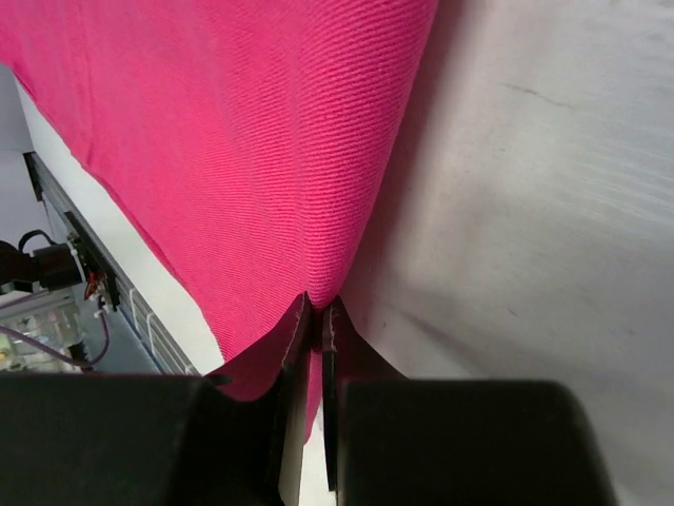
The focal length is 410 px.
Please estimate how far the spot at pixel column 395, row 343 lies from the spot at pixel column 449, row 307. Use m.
The actual distance between the spot at pixel column 395, row 343 and the spot at pixel column 449, row 307 is close to 0.033 m.
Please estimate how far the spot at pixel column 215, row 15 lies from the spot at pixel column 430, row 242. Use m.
The actual distance between the spot at pixel column 215, row 15 and the spot at pixel column 430, row 242 is close to 0.124 m.
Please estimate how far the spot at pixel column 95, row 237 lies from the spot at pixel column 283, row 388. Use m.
The actual distance between the spot at pixel column 95, row 237 and the spot at pixel column 283, row 388 is close to 0.592 m.
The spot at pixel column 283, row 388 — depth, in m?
From the lens, the spot at pixel column 283, row 388 is about 0.068 m away.
